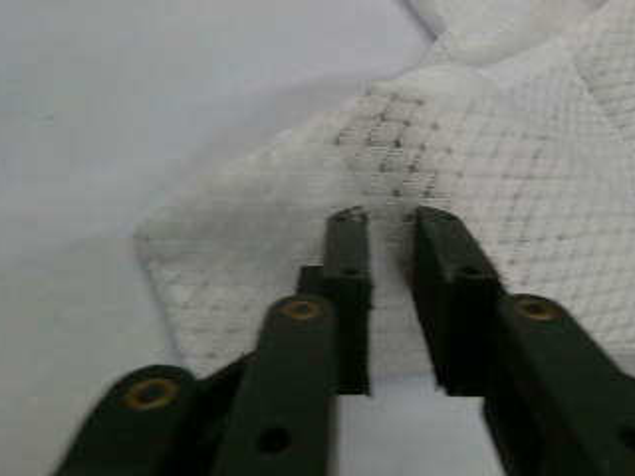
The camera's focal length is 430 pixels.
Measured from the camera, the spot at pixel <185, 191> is 12.5 centimetres away.
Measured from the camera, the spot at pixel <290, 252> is 11.3 centimetres away.
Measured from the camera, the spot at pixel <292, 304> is 7.5 centimetres away.
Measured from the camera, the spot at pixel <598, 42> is 19.6 centimetres away.
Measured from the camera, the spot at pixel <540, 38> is 19.9 centimetres away.
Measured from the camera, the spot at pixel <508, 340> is 6.5 centimetres away.
